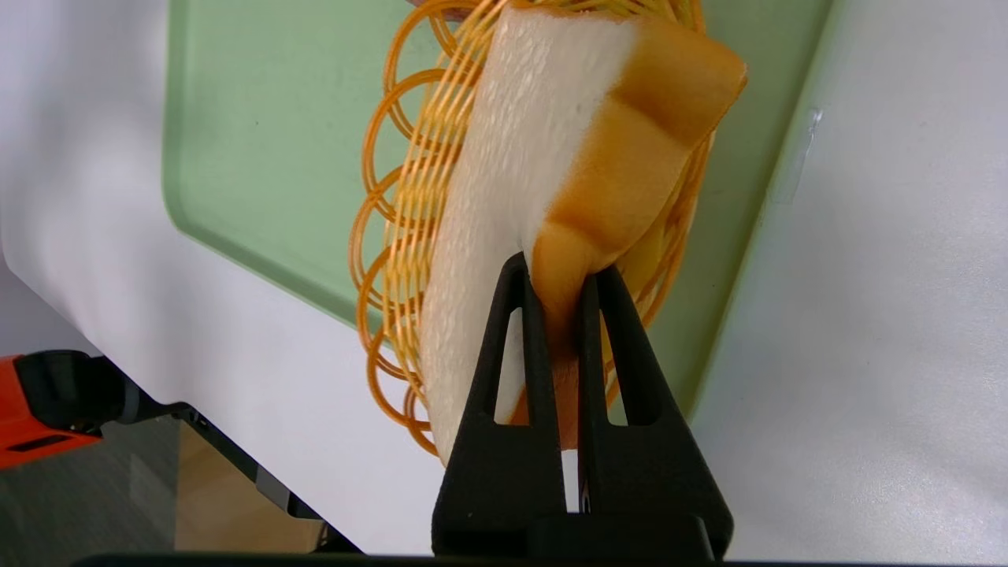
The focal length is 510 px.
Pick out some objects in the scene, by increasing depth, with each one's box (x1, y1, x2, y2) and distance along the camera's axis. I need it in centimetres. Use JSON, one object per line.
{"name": "yellow wicker basket", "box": [349, 0, 713, 454], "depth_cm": 18.6}
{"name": "green tray", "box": [163, 0, 828, 410], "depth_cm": 30.2}

